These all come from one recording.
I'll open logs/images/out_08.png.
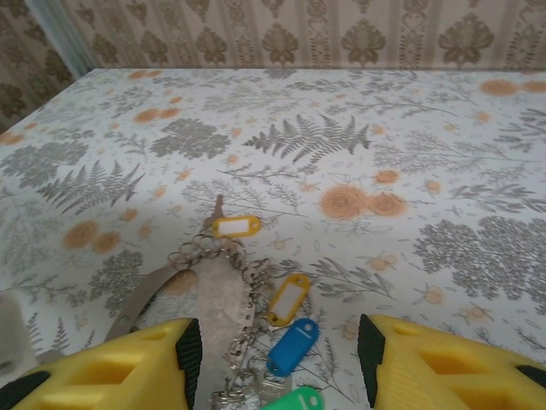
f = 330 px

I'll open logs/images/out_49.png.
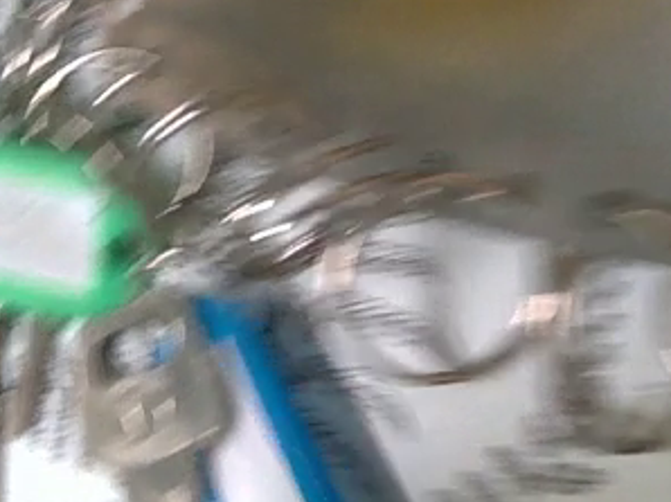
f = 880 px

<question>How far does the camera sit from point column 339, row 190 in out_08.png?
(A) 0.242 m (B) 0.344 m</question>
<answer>B</answer>
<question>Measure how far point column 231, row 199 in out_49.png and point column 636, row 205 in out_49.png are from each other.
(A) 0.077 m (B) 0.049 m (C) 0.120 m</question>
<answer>B</answer>
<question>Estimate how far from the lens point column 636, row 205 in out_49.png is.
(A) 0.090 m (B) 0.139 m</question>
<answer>A</answer>
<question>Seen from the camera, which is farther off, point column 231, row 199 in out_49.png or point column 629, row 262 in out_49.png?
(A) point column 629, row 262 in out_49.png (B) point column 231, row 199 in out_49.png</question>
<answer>B</answer>
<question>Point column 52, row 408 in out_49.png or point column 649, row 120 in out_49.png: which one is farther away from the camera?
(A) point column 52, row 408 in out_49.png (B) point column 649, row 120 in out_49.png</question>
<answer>A</answer>
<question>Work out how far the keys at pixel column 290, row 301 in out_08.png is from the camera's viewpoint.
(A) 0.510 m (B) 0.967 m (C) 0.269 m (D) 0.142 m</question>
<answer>C</answer>
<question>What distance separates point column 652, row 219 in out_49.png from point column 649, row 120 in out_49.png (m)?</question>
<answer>0.010 m</answer>
